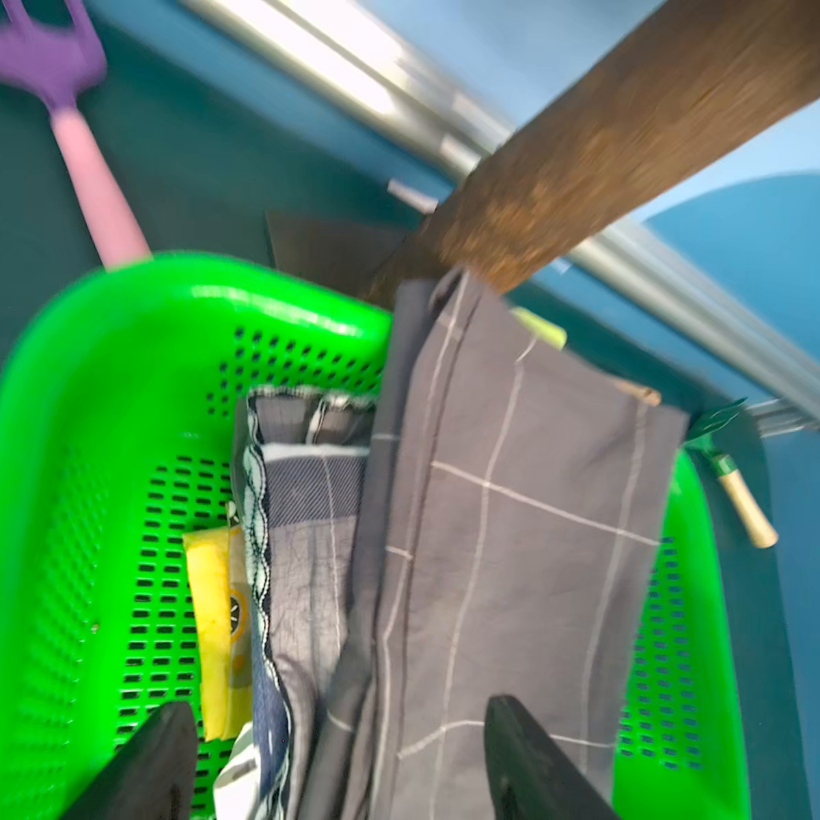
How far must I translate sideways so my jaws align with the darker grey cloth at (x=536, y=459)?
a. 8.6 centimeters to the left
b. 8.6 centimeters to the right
b
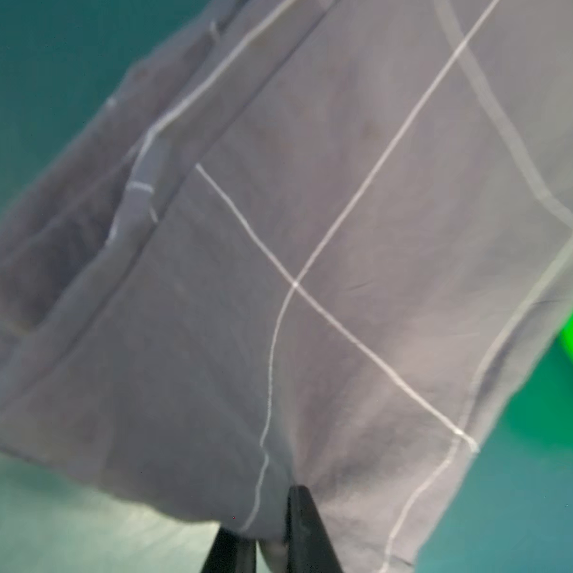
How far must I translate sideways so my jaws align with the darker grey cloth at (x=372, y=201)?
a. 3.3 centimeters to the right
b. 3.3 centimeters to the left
a
